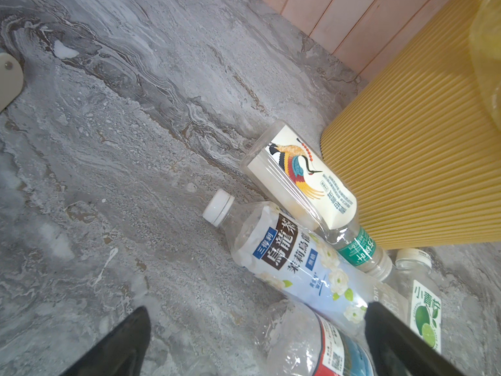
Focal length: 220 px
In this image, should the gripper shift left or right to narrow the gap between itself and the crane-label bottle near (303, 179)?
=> right
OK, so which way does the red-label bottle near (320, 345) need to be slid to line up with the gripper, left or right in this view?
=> left
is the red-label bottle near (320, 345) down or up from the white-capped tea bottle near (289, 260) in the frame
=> down
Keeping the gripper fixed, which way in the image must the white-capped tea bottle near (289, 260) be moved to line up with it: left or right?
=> left
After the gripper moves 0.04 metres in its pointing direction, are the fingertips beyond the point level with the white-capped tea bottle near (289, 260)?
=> no
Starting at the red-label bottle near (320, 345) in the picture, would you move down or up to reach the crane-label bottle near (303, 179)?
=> up
